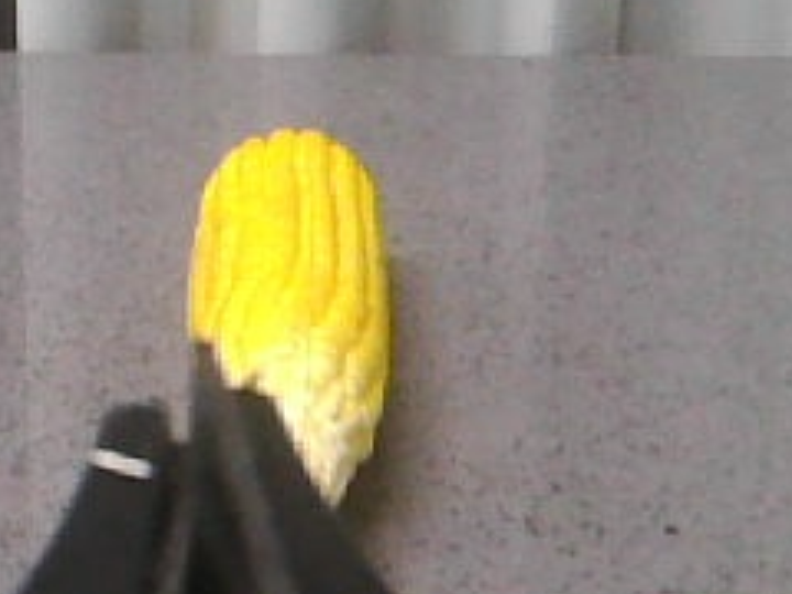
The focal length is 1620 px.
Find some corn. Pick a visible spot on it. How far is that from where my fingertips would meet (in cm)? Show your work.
Where the fingertips would meet: at (209, 523), depth ≈ 11.7 cm
Corn: at (295, 282), depth ≈ 36.9 cm
Forward = object depth - fingertip depth = 36.9 - 11.7 = 25.2 cm
Right of the fingertips ≈ 2.6 cm
Down from the fingertips ≈ 1.5 cm
Distance = √(forward² + right² + down²) = √(25.2² + 2.6² + 1.5²) = 25.4 cm
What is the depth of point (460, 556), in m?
0.339
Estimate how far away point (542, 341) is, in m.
0.439
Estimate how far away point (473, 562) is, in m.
0.336
